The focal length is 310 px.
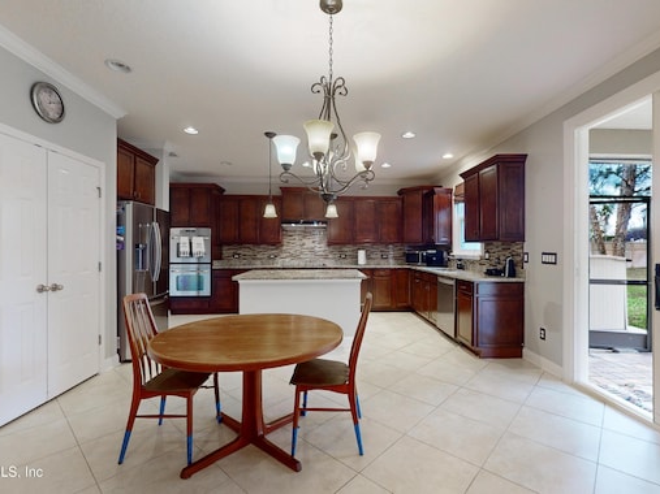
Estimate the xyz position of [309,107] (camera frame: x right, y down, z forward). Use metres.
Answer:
(-0.21, -1.42, 3.17)

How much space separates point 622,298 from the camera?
12.6 feet

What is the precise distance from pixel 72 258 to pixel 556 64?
4.38 metres

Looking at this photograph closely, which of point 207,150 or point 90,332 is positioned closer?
point 90,332

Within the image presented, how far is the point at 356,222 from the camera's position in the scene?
21.1 ft

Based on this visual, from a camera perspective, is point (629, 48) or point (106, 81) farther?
point (106, 81)

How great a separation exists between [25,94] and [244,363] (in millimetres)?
2690

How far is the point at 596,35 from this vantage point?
6.94ft

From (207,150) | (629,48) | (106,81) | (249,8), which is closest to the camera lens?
(249,8)

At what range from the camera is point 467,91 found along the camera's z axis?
2.88m

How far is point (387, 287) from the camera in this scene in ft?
20.0

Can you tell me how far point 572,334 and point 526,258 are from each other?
0.96 meters

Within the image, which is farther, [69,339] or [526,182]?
[526,182]

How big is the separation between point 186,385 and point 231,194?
5067 mm

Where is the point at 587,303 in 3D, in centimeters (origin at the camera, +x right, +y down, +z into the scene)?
(240, 53, 288)

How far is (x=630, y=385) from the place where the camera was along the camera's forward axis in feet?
9.38

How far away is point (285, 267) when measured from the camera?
247 inches

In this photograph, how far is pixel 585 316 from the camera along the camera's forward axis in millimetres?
2868

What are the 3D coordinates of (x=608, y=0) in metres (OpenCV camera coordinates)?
(1.62, -1.43, 1.80)

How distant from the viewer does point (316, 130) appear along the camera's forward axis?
1.91 metres

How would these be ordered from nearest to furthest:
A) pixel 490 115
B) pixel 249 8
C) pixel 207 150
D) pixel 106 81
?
pixel 249 8
pixel 106 81
pixel 490 115
pixel 207 150

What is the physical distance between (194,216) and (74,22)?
4084mm

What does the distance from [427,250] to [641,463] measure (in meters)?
4.78
